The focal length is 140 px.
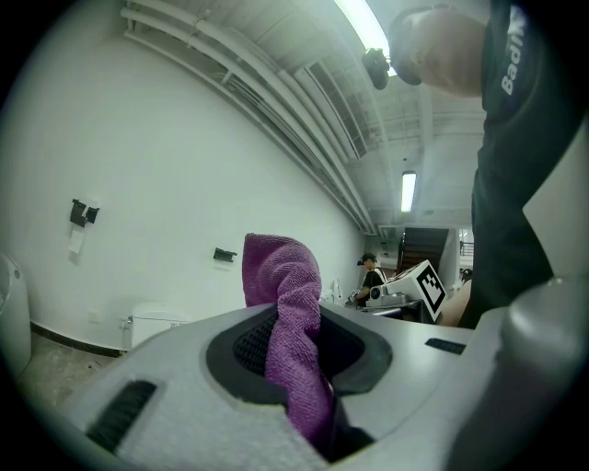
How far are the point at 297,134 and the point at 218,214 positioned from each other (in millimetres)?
1260

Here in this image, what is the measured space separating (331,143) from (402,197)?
4.943 ft

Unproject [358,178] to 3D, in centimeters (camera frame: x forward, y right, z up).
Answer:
(232.3, 117.6, 103.6)

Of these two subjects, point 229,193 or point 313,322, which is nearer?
point 313,322

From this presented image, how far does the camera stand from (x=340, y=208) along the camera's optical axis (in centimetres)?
292.4

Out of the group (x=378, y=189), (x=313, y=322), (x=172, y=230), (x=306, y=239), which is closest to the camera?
(x=313, y=322)

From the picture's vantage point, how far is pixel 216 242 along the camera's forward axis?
1093 millimetres

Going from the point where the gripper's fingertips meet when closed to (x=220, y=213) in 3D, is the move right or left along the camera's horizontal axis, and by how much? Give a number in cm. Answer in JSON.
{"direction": "left", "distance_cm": 64.3}

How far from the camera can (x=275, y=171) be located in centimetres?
154.4

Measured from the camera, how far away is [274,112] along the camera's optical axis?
3.961 ft

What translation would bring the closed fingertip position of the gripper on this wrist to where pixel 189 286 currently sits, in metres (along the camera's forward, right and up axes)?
(0.801, -0.839, -0.354)

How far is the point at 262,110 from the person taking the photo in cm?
120.7

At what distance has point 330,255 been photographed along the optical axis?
2.64 metres

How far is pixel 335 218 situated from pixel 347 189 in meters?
0.69

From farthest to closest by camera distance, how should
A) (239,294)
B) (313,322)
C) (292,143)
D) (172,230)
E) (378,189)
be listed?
(378,189), (292,143), (239,294), (172,230), (313,322)

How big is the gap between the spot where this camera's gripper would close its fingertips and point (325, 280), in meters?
2.59

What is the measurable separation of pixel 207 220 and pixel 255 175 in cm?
66.6

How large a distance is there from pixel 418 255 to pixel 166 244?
546.1 cm

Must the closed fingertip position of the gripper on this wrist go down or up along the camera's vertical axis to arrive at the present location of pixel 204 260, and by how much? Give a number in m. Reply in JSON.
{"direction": "down", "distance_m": 0.156}

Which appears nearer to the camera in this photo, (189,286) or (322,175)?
(189,286)

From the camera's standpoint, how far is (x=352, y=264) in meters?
3.66

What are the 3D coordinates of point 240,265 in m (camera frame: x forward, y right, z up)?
(1.265, -0.512, -0.289)

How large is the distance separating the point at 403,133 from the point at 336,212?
180.1 cm

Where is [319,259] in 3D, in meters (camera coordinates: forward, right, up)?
(2.325, 0.433, -0.421)

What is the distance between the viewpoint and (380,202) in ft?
9.03

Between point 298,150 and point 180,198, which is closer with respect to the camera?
point 180,198

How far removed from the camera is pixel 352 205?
2618 mm
